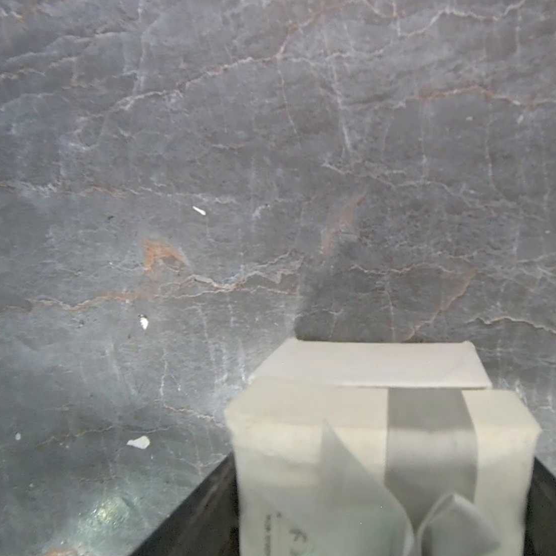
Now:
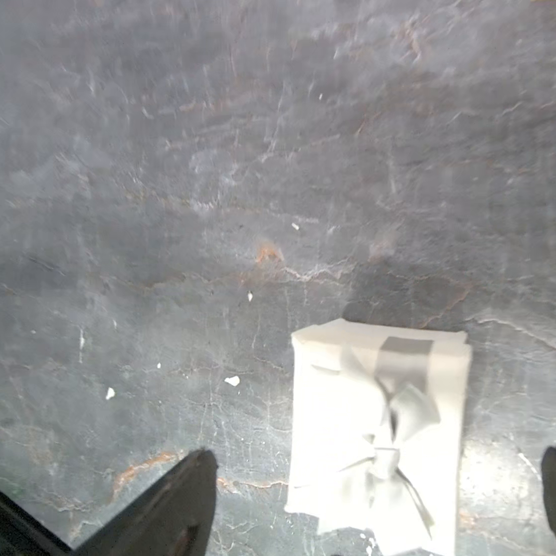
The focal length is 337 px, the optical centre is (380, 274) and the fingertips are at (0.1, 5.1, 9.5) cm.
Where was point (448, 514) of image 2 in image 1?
out of view
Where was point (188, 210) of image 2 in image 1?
[15, 199]
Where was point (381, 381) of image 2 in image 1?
[398, 493]
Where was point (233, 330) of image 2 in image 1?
[127, 373]
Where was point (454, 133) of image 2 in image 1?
[434, 47]
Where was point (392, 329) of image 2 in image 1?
[370, 352]
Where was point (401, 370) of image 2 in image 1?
[430, 464]
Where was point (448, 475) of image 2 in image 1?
out of view
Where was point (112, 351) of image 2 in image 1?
out of view
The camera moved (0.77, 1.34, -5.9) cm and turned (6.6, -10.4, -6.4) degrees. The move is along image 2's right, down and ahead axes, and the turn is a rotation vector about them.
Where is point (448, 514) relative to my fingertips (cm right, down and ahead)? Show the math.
Match in image 1: out of view, so can't triangulate
Depth by eye ≈ 12.9 cm
Right of the camera ≈ 2.6 cm
Down from the camera ≈ 8.6 cm
Offset = (right, down, depth) - fingertips = (2.6, 8.6, 12.9) - (0.1, 5.1, 9.5) = (2.5, 3.5, 3.4) cm
Between the fingers? no
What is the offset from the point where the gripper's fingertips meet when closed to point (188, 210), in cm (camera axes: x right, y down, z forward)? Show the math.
Match in image 1: (15, 199)
Lens distortion: small
Corrected for the turn = (15, 199) rotated by (-6.6, 10.4, 6.4) degrees = (139, 217)
Shift in x = 139 - 188 = -49 px
Pixels from centre = 139 - 380 = -241 px
Depth = (focal length · move right - pixels from centre · move ahead) / shift = (337 · 0.77 - (-241) · (-5.9)) / (-49) = (259.49 - 1421.9) / (-49) = -1162.41 / (-49) = 23.7 cm
Right of the camera ≈ -13.5 cm
Down from the camera ≈ -4.2 cm
Offset = (right, down, depth) - fingertips = (-13.5, -4.2, 23.7) - (0.1, 5.1, 9.5) = (-13.6, -9.3, 14.2) cm
Between the fingers? no
